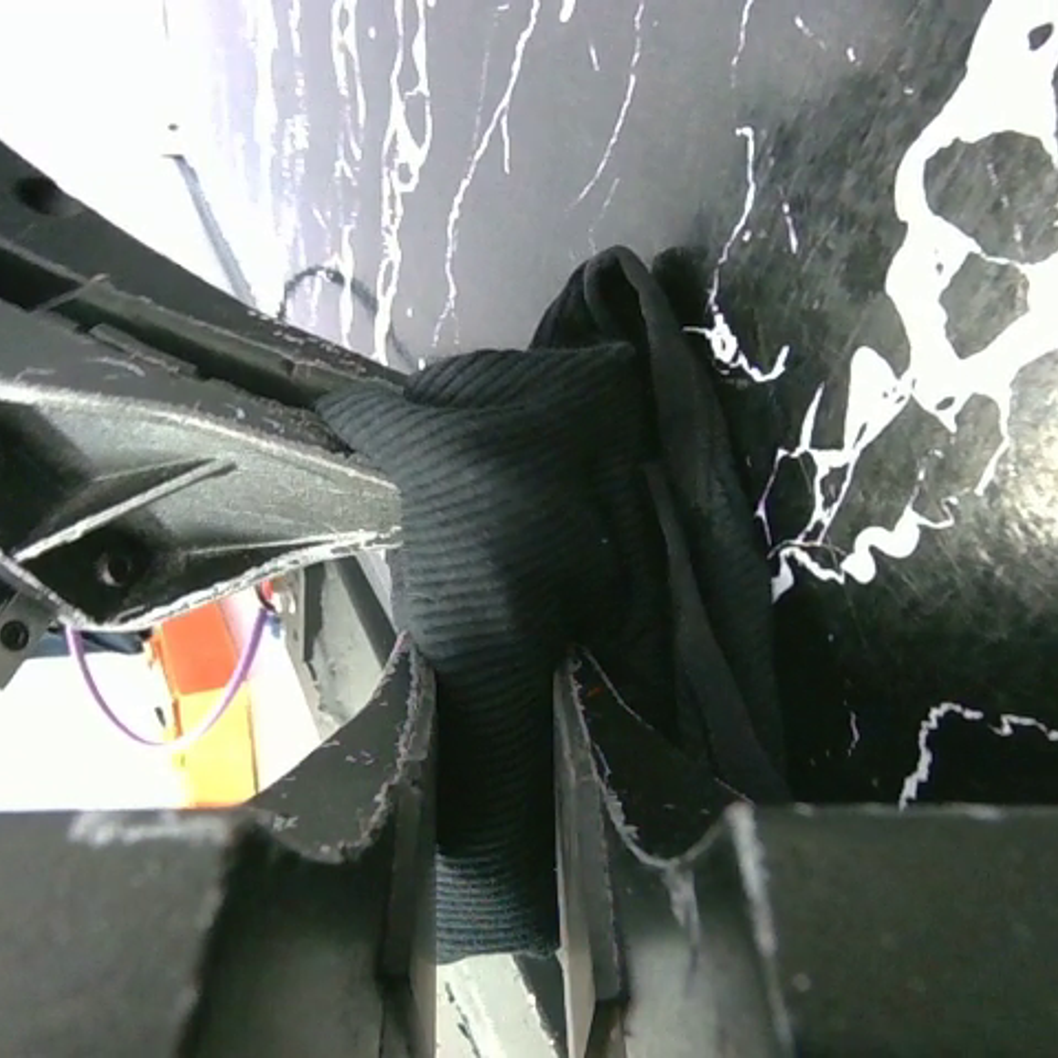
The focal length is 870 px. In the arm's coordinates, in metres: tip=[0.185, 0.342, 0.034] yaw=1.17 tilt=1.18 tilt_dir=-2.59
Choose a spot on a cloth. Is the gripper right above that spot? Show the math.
Cloth: at (578, 512)
Where the gripper would land: (628, 623)
Offset right in the image ≈ 0.021 m (as if seen from straight overhead; perspective puts the point's pixel left of the landing spot)
Offset up in the image ≈ 0.030 m
Image right, in the arm's axes = (cos(yaw), sin(yaw)) = (cos(1.17), sin(1.17)) = (0.390, 0.921)
Image up, in the arm's axes = (-sin(yaw), cos(yaw)) = (-0.921, 0.390)
Move = offset right · image right + offset up · image up = 0.021 · (0.390, 0.921) + 0.030 · (-0.921, 0.390) = (-0.019, 0.031) m
Target = tip + move = (0.185, 0.342) + (-0.019, 0.031) = (0.166, 0.373) m
Distance to move = √((-0.019)² + 0.031²) = 0.036 m
Lined up (within 0.02 m)? 0.036 ≥ 0.02, so no
